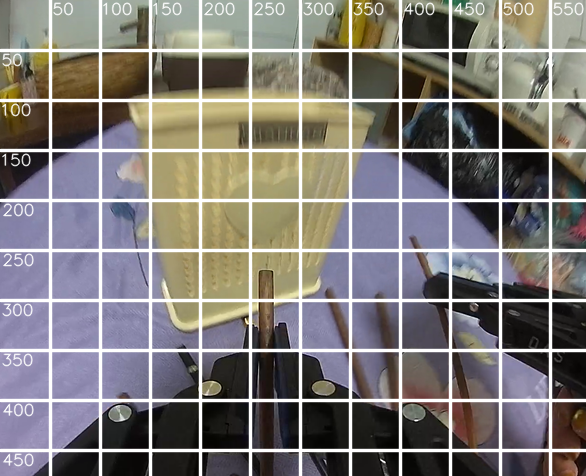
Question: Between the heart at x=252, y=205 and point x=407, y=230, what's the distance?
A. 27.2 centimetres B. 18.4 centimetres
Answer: A. 27.2 centimetres

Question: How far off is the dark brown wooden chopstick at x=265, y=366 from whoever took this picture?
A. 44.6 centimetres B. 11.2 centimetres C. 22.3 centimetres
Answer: B. 11.2 centimetres

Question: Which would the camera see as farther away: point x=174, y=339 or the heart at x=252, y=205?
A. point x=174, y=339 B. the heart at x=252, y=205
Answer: A. point x=174, y=339

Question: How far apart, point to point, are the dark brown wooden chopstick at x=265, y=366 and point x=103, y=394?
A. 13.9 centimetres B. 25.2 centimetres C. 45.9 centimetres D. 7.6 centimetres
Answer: A. 13.9 centimetres

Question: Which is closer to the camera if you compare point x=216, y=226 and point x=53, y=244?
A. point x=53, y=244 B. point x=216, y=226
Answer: B. point x=216, y=226

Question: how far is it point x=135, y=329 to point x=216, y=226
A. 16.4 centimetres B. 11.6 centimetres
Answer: B. 11.6 centimetres

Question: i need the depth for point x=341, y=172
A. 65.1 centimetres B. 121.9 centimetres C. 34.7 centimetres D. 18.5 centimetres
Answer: D. 18.5 centimetres

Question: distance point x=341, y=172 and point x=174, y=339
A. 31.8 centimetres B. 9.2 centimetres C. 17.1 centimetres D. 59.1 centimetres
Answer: C. 17.1 centimetres

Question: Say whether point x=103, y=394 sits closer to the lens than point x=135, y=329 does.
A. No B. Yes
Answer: B. Yes

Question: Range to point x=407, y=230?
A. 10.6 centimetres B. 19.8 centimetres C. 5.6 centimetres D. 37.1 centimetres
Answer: D. 37.1 centimetres

